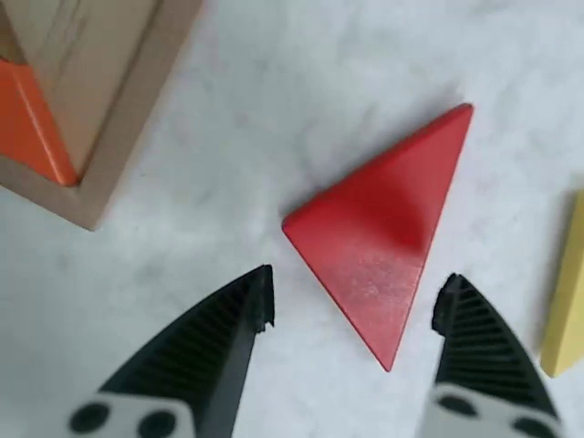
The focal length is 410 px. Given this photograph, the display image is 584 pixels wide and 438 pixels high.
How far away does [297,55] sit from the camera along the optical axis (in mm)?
135

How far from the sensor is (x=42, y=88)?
0.134 metres

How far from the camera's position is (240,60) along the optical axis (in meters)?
0.134

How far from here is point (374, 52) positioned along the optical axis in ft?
0.441

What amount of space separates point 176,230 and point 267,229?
0.109 ft

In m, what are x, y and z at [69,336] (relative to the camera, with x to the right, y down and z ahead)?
(-0.084, 0.048, 0.162)

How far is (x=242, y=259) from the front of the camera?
0.155 m

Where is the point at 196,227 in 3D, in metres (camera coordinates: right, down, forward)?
(-0.033, 0.005, 0.151)

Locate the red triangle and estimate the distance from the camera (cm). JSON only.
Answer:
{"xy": [379, 247], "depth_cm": 15.0}

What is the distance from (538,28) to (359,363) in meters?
0.135

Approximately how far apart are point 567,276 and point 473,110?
0.235 feet

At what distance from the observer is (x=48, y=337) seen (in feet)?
0.529

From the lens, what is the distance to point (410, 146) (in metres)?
0.138

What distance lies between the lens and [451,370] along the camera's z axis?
87mm

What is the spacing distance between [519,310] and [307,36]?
0.129m
